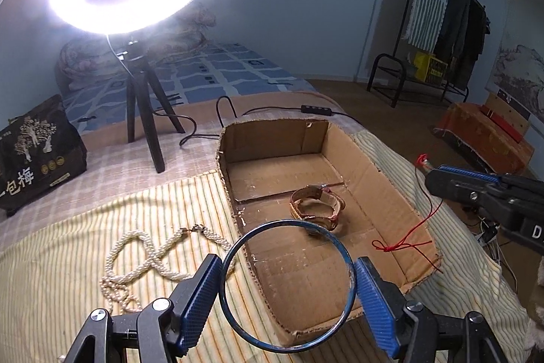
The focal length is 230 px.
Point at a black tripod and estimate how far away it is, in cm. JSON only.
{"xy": [141, 76], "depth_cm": 24.8}
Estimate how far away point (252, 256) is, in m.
0.228
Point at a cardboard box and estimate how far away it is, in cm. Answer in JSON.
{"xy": [266, 159], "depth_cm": 33.9}
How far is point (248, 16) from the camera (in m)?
1.161
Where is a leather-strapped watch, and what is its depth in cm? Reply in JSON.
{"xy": [321, 193], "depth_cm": 27.4}
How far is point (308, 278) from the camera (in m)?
0.217
